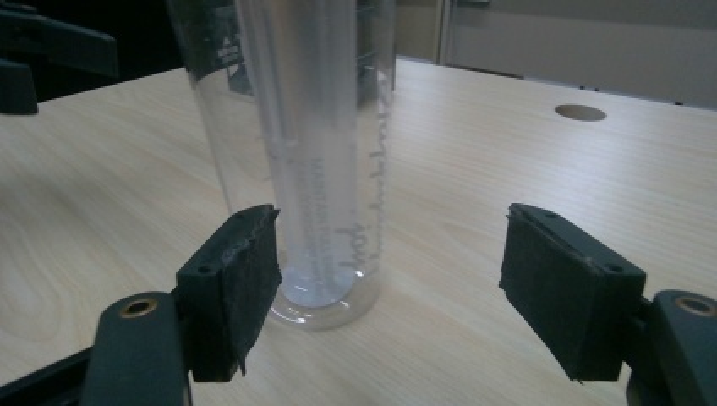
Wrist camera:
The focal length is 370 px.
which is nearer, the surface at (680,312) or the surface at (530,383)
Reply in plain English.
It looks like the surface at (680,312) is nearer.
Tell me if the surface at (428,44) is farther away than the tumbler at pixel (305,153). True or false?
true
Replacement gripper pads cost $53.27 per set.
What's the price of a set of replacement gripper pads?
$53.27 per set
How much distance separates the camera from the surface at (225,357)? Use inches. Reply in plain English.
2.7 inches or so.
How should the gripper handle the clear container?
Close the jaws slowly around its sides with light force so it doesn't crack or tip over.
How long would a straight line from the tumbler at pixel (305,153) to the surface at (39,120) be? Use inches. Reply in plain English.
It comes to 17.8 inches.
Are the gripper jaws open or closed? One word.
Open
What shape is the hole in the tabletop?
It's a round hole, which looks like an oval from this angle.
